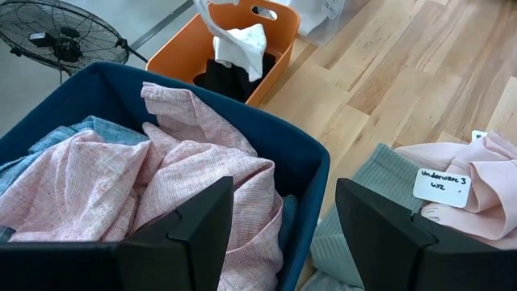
> I'd like the distance from the camera to the orange bin at (186, 56).
39.1 cm.
> I'd like the distance from the camera to the coral cloth at (477, 190).
26.9 cm.
> Teleop check: in the wrist view, should I jog up or down to line up with the orange bin at (186, 56), and how far?
Up by 5.1 cm.
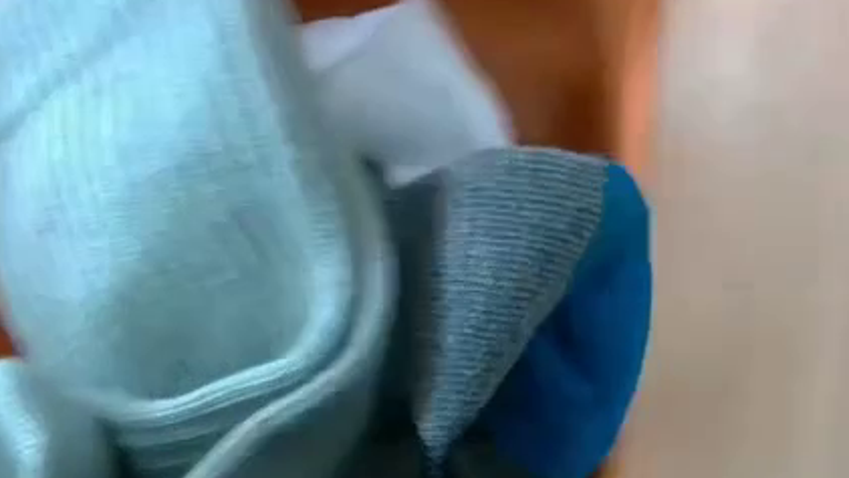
> I'd like the distance from the camera to the pale green sock at (168, 275).
10.5 cm.
> I'd like the distance from the camera to the grey-and-blue sock at (531, 317).
9.9 cm.
> Teleop check: in the wrist view, should I jog up or down to line up with the pale green sock at (168, 275), and how far?
Up by 2.9 cm.
